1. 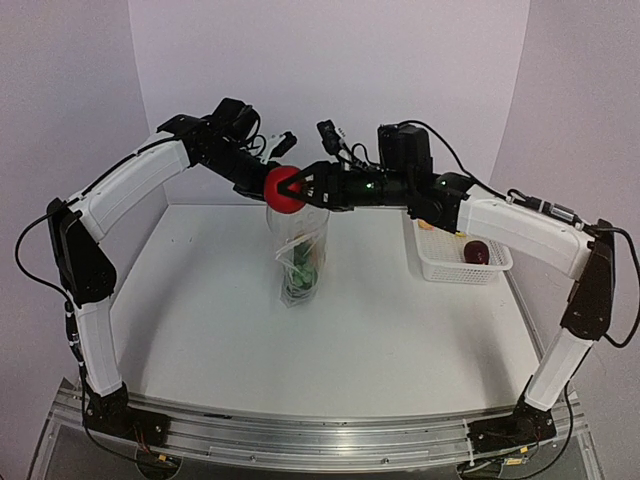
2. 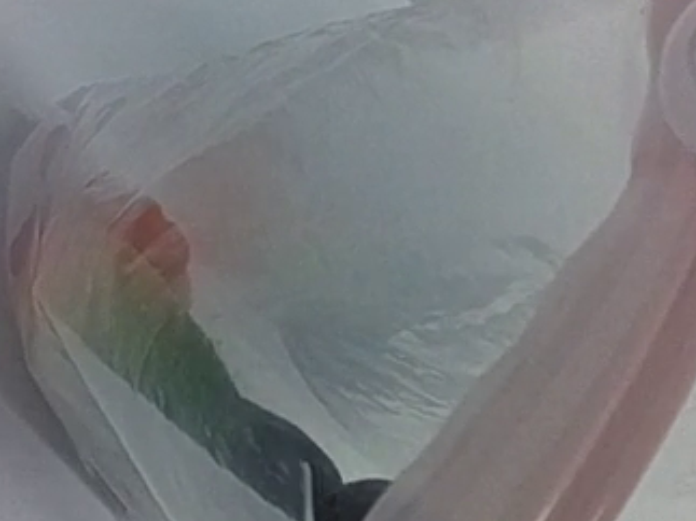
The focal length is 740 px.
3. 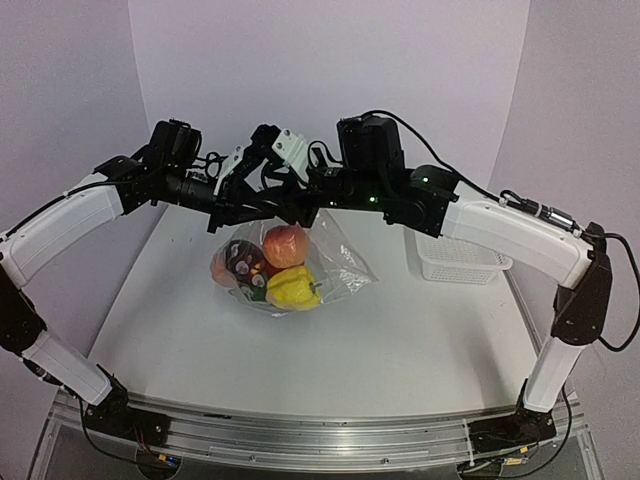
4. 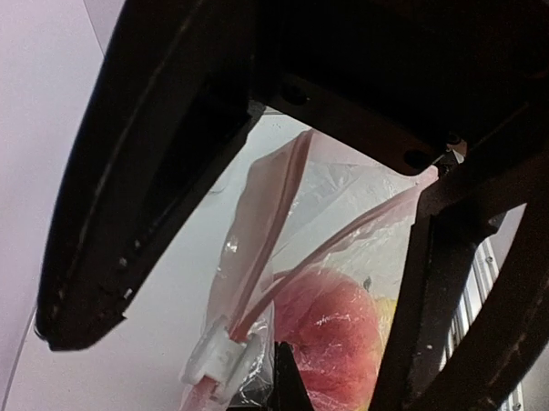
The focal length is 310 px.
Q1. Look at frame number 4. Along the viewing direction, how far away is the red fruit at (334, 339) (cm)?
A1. 11.5

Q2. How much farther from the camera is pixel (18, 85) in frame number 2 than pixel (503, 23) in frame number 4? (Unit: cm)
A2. 33.1

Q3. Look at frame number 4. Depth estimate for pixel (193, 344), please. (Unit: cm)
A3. 40.9

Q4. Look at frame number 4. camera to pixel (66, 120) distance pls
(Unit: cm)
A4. 57.5

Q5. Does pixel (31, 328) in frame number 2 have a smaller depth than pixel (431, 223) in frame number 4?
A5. no

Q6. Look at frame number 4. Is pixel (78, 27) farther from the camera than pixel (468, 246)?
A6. yes

